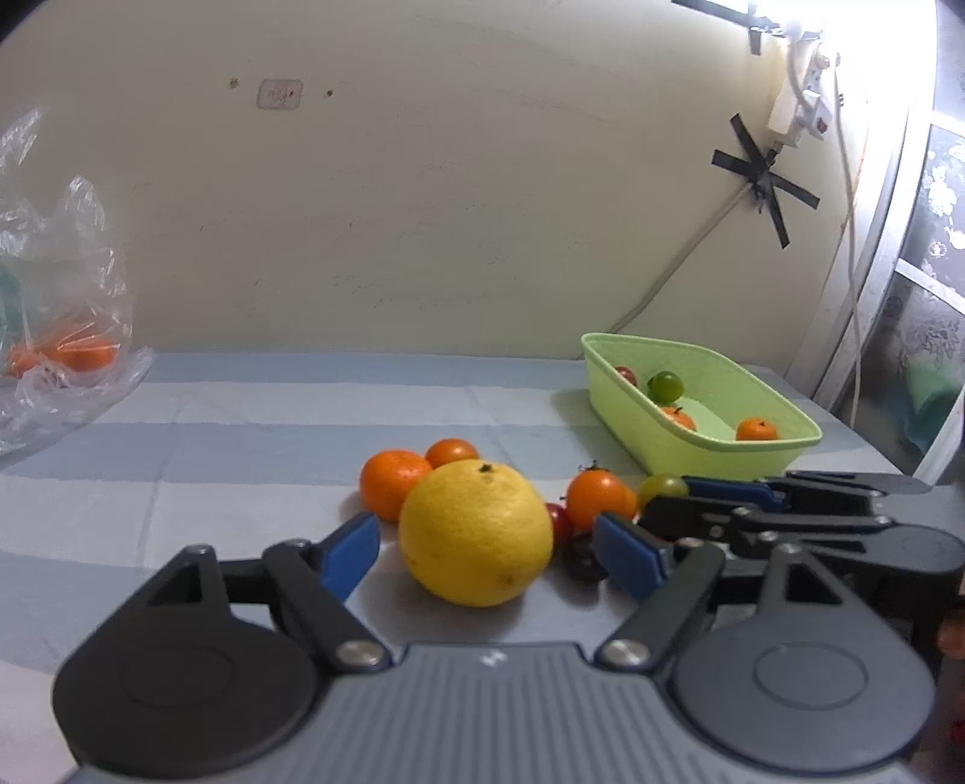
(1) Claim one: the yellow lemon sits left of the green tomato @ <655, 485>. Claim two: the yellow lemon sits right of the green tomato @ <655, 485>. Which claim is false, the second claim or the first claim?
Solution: The second claim
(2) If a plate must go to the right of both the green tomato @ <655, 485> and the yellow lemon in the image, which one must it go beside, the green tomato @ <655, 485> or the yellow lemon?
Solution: The green tomato
